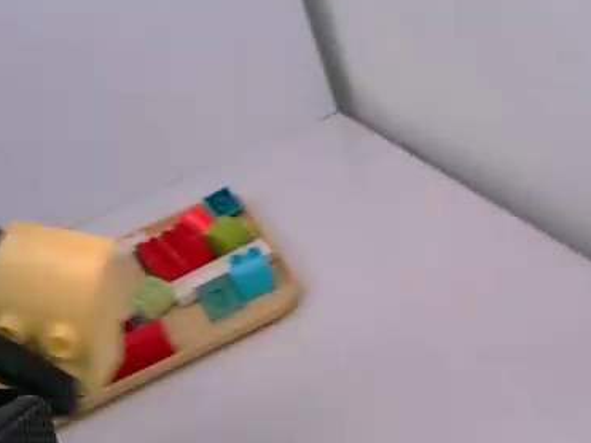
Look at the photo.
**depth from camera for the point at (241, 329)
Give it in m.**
Roughly 0.518 m

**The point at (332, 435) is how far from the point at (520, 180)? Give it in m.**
Roughly 0.297 m

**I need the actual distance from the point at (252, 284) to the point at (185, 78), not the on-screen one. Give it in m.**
Roughly 0.387 m

